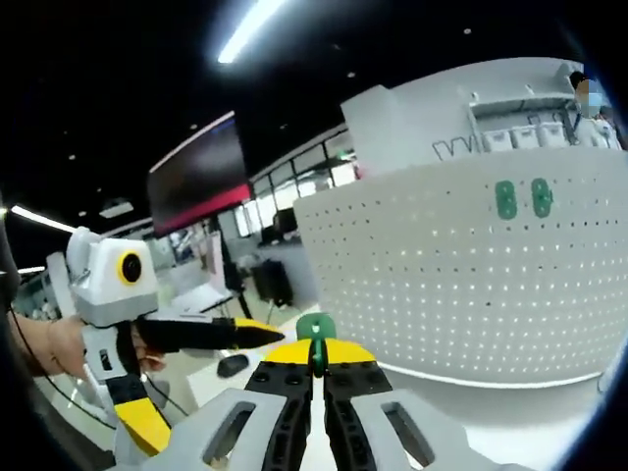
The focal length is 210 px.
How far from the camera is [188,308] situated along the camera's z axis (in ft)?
2.234

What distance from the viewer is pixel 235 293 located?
31.15 inches

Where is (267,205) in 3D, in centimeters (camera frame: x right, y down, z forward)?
(-139.8, -103.0, 556.6)

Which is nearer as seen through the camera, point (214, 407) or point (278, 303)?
point (214, 407)

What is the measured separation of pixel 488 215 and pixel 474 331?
171 mm

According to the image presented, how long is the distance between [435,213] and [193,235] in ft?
16.044

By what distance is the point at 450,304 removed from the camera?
0.246m

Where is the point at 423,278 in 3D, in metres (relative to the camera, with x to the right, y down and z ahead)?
(0.152, 0.051, 0.271)

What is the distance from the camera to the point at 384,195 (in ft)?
0.918

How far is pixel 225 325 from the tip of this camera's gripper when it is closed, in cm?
11.7

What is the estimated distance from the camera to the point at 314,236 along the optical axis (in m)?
0.405

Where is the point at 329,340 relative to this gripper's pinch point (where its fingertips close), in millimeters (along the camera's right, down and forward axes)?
(-5, -3, -23)

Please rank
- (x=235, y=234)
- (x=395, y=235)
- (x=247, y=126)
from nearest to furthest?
(x=395, y=235)
(x=247, y=126)
(x=235, y=234)

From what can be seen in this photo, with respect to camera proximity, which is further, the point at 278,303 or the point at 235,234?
the point at 235,234

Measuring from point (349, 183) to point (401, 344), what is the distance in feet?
0.976

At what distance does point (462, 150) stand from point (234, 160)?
2.575 m

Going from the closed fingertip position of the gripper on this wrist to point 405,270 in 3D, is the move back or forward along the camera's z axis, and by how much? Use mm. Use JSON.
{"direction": "forward", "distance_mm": 162}

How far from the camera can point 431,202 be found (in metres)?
0.235

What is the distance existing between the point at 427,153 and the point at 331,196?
2.597 metres

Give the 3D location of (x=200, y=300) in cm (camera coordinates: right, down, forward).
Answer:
(-48.5, 23.9, 73.9)

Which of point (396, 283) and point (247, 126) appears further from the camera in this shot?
point (247, 126)

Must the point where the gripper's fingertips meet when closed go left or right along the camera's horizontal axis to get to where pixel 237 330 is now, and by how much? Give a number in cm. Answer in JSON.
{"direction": "left", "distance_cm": 9.0}

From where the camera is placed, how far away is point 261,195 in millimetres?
5659

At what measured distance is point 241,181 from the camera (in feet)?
2.044

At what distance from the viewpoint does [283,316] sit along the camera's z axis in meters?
2.407

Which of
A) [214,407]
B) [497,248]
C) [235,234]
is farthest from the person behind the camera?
[235,234]

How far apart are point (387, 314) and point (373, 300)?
0.035 meters
